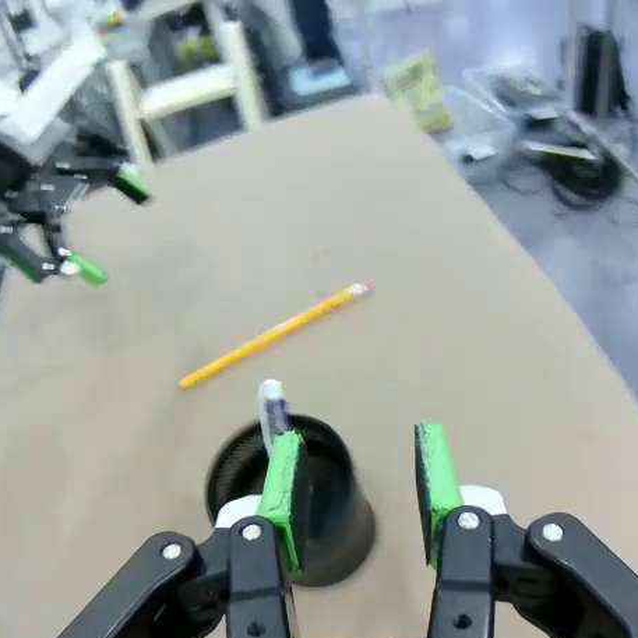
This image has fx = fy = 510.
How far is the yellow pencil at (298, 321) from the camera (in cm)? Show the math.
Physical span ≈ 18.5 cm
Edge pixels: (180, 385), (366, 285)
Span in pixels = √((366 - 180)² + (385 - 285)²) = 211 px
Depth = focal length · physical span / span in pixels = 510 · 18.5 / 211 = 44.7 cm
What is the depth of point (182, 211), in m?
0.577
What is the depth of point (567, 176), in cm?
179.1
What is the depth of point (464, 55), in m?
2.563
